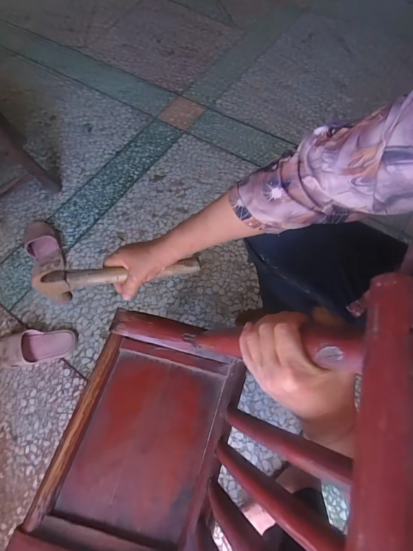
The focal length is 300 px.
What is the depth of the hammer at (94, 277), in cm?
46.5
